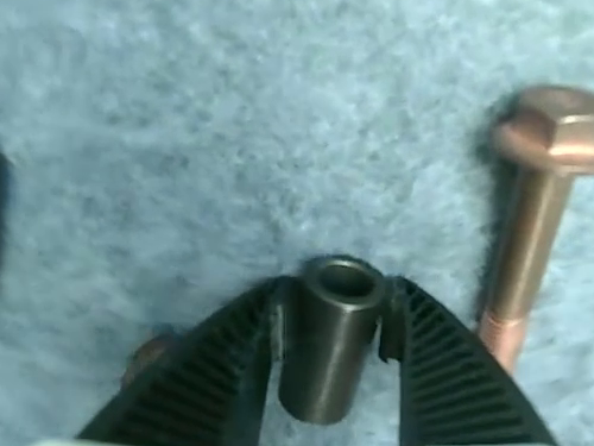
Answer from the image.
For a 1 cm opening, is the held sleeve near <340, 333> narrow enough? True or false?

false

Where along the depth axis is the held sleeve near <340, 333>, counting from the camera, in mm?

107 mm

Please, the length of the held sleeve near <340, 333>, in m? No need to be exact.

0.04 m

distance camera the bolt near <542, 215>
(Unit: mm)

96 mm

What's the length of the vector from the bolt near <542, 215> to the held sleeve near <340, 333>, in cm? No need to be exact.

4 cm

